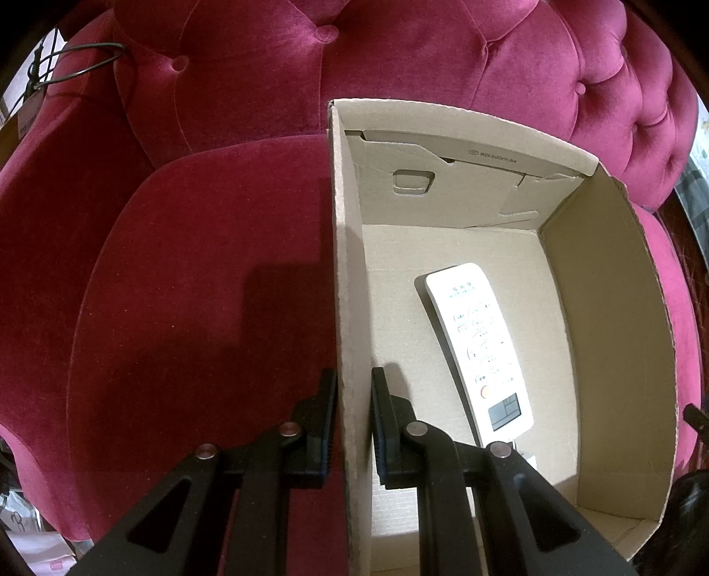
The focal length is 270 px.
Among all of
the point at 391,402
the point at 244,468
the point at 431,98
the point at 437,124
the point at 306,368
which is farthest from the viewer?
the point at 431,98

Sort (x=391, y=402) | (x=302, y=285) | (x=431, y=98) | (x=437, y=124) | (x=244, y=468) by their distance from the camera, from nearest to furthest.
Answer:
(x=244, y=468) → (x=391, y=402) → (x=437, y=124) → (x=302, y=285) → (x=431, y=98)

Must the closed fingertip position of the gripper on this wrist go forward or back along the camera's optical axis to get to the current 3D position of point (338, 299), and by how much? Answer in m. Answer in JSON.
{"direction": "back", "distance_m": 0.048}

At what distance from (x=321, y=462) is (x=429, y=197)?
0.620 feet

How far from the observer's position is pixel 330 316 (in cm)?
19.8

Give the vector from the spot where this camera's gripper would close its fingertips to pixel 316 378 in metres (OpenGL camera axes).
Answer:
(-0.022, -0.015, -0.050)

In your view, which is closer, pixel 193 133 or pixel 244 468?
pixel 244 468

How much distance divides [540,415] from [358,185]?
0.752 feet

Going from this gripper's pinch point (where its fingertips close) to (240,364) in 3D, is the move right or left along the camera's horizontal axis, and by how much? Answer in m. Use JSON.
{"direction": "left", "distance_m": 0.078}

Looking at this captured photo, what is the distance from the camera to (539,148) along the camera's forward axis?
0.432 ft

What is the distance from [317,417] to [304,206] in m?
0.21

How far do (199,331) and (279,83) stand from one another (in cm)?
28.0

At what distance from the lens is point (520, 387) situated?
6.35 inches

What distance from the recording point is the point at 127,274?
211mm

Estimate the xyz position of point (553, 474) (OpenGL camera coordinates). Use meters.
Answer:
(0.175, -0.145, -0.150)

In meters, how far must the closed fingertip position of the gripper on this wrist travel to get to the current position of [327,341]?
0.06

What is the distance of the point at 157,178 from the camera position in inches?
10.88

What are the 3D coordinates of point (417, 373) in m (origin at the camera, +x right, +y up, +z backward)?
(0.047, -0.047, -0.182)

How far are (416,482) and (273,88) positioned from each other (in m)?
0.36

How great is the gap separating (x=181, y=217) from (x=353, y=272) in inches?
9.56

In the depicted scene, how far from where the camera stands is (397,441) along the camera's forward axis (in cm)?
7.4

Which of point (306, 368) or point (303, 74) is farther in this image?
point (303, 74)

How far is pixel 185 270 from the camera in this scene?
0.21 metres

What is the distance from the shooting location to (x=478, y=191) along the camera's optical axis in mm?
181

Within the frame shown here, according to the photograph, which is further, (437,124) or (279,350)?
(279,350)

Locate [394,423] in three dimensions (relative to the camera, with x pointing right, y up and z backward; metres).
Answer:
(0.014, -0.038, -0.081)

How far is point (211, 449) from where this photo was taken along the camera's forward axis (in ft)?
0.21
